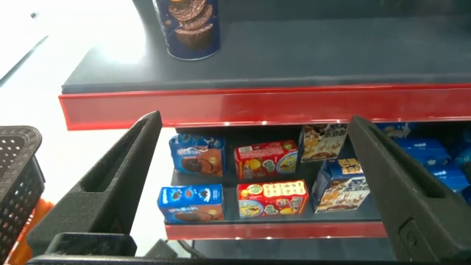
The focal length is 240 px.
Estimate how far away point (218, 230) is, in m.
0.544
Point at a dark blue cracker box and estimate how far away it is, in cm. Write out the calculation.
Position in the image: (190, 203)
Opposite edges: (158, 205), (222, 202)
Apparent size = √((222 - 158)² + (205 - 202)²) = 64 px
True size ≈ 13.1 cm
Distance = focal length · true size / apparent size = 240 · 13.1 / 64 = 49.1 cm
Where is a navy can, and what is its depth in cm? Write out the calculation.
Position in the image: (188, 17)
Opposite edges: (162, 30), (219, 30)
Apparent size = 219 - 162 = 57 px
True size ≈ 6.2 cm
Distance = focal length · true size / apparent size = 240 · 6.2 / 57 = 26.1 cm
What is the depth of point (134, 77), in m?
0.251
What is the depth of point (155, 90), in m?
0.246
